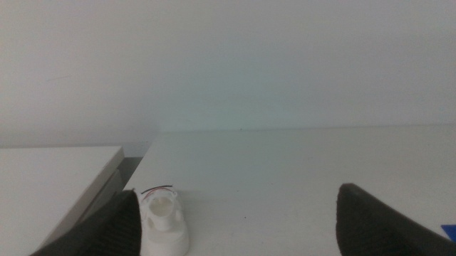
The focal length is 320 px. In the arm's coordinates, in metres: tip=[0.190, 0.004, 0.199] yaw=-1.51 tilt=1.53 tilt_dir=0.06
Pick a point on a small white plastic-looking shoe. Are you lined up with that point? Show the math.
Small white plastic-looking shoe: pixel (165, 241)
Spot straight below the gripper: below the picture
Offset right in the picture ≈ -0.078 m
Offset up in the picture ≈ 0.168 m
Picture right, in the arm's axes = (cos(yaw), sin(yaw)) = (cos(-1.51), sin(-1.51)) = (0.061, -0.998)
Picture up, in the arm's axes = (-sin(yaw), cos(yaw)) = (0.998, 0.061)
Move = offset right × picture right + offset up × picture up = -0.078 × (0.061, -0.998) + 0.168 × (0.998, 0.061) = (0.163, 0.088) m
Target = tip + move = (0.190, 0.004) + (0.163, 0.088) = (0.353, 0.092) m
Length of the move = √(0.163² + 0.088²) = 0.185 m
Lined up (within 0.02 m)? 0.185 ≥ 0.02, so no
